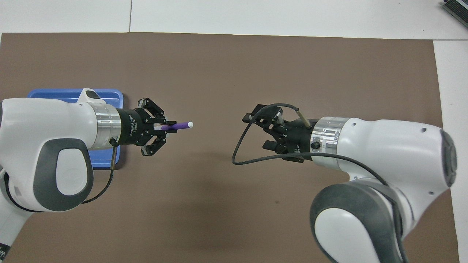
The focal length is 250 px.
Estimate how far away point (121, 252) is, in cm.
81.5
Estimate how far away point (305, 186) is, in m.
0.858
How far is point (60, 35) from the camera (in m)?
0.925
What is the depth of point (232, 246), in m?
0.826
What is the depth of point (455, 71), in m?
0.926
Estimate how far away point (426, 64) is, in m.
0.928
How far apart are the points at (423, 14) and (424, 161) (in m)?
0.952
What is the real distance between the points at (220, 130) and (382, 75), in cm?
63.3
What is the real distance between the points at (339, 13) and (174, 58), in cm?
64.6
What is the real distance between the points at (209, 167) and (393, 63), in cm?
77.4
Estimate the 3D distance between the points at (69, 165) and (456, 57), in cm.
124.9
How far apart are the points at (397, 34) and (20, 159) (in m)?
1.161
